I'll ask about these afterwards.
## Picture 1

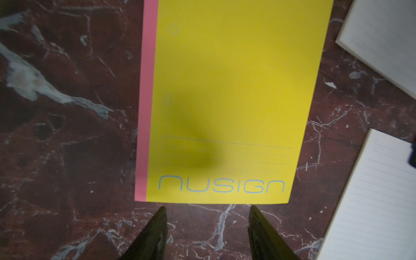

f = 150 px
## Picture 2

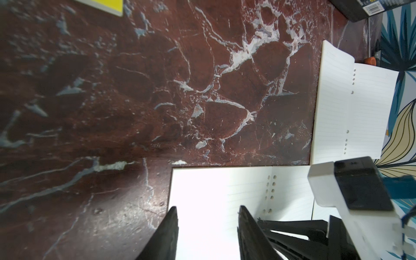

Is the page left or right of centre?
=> Right
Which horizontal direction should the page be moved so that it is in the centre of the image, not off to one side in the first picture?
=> Left
